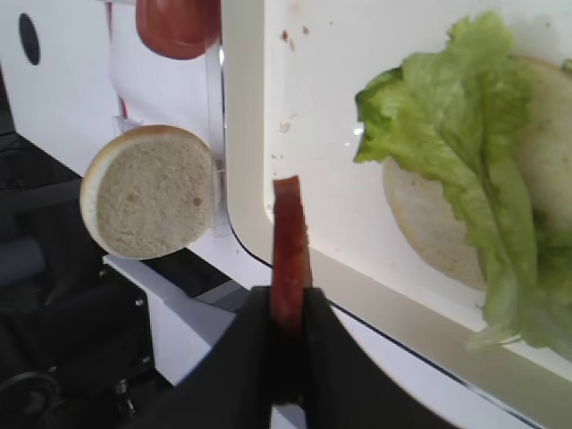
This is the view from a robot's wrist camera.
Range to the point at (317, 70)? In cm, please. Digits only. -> 22.9
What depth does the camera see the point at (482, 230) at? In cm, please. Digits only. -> 16.3
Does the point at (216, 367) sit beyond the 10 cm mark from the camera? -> Nope
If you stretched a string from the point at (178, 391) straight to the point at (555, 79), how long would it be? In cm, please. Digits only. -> 15.0
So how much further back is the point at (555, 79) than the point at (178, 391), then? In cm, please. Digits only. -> 7.6
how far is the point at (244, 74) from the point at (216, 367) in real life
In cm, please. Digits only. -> 20.1
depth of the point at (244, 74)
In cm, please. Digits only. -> 25.1
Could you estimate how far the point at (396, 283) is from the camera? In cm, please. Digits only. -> 23.3
